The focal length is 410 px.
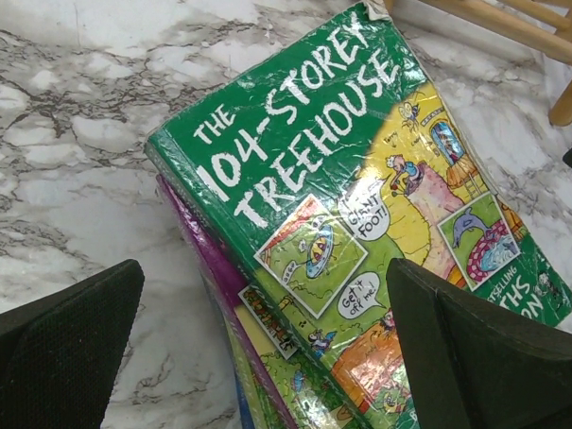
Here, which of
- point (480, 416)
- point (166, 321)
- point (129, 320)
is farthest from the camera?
point (166, 321)

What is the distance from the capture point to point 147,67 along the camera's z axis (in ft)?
0.963

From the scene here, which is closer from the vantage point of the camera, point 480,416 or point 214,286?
point 480,416

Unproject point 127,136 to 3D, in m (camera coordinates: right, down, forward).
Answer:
(-0.109, -0.053, 0.279)

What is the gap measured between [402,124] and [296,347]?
0.118 m

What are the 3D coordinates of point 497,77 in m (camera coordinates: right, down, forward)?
(0.263, -0.170, 0.508)

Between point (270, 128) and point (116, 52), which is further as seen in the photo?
point (116, 52)

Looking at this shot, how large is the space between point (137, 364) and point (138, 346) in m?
0.011

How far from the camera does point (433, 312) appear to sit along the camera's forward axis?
0.350 feet

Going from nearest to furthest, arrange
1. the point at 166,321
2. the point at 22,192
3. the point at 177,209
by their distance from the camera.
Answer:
the point at 177,209, the point at 22,192, the point at 166,321

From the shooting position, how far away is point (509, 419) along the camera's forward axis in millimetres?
73

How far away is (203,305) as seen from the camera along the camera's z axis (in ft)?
0.933

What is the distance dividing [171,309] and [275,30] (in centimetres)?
24.7

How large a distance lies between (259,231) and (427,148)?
9.7 cm

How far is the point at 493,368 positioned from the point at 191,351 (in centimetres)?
23.1

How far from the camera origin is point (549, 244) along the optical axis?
0.501 metres

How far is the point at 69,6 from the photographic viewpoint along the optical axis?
27.5cm

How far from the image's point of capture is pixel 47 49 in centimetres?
26.3

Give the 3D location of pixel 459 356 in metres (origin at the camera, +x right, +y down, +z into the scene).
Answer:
(0.039, 0.032, 0.092)

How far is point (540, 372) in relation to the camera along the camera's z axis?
6.4cm

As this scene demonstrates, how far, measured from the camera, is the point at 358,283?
0.594 feet

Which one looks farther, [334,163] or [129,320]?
[334,163]

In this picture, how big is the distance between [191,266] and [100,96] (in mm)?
130
